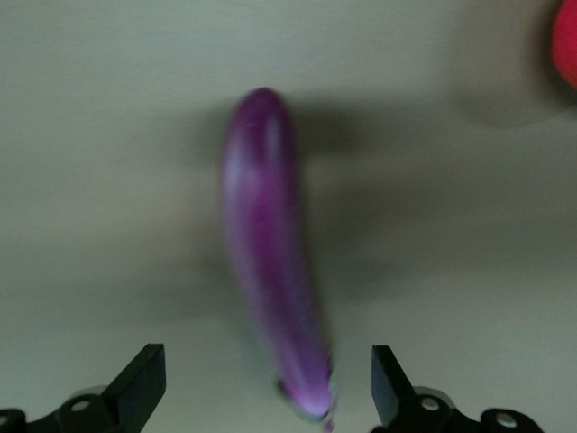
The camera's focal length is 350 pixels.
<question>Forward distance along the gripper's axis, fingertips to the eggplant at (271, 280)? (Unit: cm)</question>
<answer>The eggplant at (271, 280): 3.7 cm.</answer>
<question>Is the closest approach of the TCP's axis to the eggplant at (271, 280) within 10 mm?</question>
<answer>Nope.</answer>
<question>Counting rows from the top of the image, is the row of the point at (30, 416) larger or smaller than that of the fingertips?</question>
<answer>The row number is larger for the point at (30, 416).</answer>
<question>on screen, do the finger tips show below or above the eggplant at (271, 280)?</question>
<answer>In the picture, the finger tips are below the eggplant at (271, 280).</answer>
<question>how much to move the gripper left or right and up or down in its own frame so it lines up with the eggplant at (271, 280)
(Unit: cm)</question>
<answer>Move 0.1 cm to the left and 2.5 cm up.</answer>
